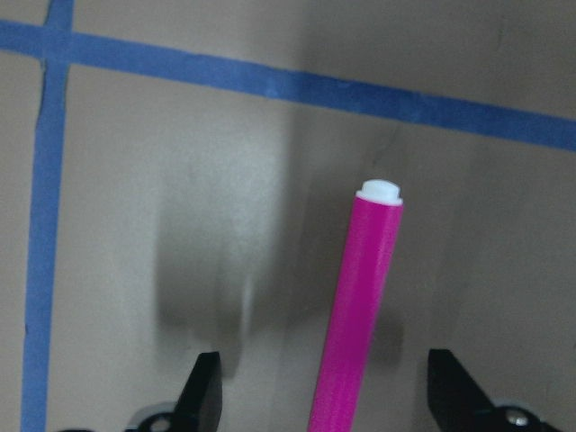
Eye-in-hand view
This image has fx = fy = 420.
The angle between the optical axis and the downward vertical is 11°.
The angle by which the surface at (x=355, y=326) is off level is 1°.
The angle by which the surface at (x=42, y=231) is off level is 0°.
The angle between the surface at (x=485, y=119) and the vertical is 89°.
